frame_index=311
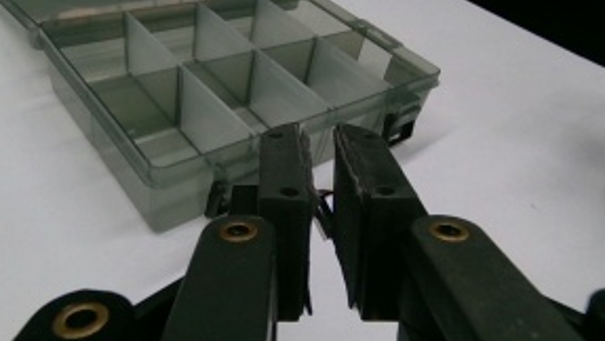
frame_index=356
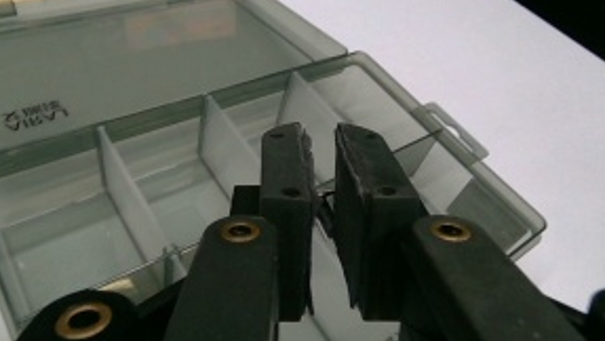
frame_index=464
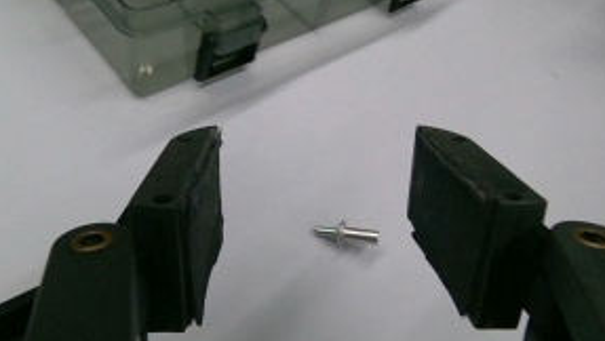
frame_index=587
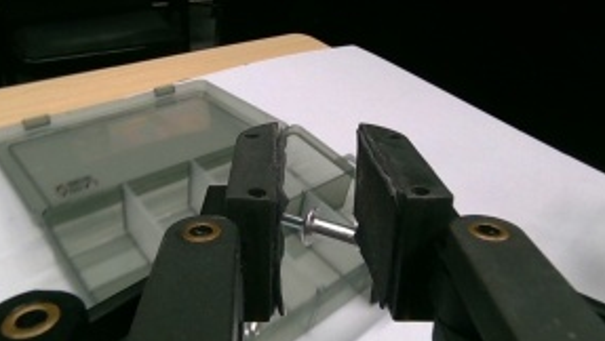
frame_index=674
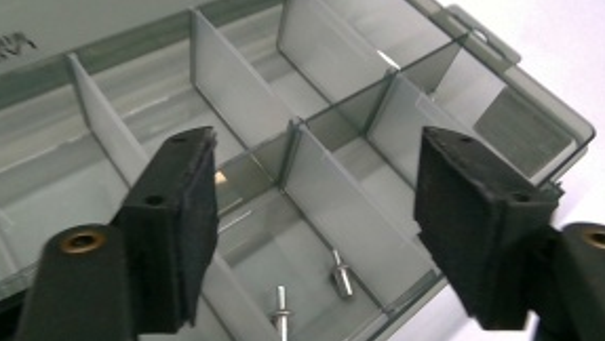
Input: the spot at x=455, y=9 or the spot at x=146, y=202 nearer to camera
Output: spot at x=146, y=202
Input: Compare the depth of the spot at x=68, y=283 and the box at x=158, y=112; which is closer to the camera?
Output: spot at x=68, y=283
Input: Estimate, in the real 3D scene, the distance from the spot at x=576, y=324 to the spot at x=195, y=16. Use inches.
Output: 6.0
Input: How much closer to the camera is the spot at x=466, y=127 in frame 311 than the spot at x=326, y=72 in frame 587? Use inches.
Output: 8.9
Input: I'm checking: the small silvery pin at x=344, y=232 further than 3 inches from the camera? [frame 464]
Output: yes
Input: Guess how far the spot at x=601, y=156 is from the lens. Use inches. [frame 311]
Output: 13.2
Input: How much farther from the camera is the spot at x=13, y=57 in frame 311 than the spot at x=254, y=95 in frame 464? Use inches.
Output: 3.4
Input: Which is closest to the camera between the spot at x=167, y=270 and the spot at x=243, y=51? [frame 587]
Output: spot at x=167, y=270
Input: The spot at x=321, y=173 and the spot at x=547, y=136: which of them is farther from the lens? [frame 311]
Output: spot at x=547, y=136
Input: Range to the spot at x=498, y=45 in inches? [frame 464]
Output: 10.0
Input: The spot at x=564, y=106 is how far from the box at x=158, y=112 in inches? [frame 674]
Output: 6.5
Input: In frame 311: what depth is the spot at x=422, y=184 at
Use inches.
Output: 10.5
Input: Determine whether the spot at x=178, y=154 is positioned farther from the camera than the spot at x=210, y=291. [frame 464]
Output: no
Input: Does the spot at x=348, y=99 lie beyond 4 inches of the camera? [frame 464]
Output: yes
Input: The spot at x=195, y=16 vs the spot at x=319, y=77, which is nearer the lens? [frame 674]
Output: spot at x=195, y=16
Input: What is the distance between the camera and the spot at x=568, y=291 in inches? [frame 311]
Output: 9.1
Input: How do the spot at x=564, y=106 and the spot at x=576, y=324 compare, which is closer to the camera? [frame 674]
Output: spot at x=576, y=324
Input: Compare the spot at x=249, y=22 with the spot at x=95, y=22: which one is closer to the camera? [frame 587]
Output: spot at x=95, y=22
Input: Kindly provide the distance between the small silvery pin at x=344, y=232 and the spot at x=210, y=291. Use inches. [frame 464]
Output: 1.9
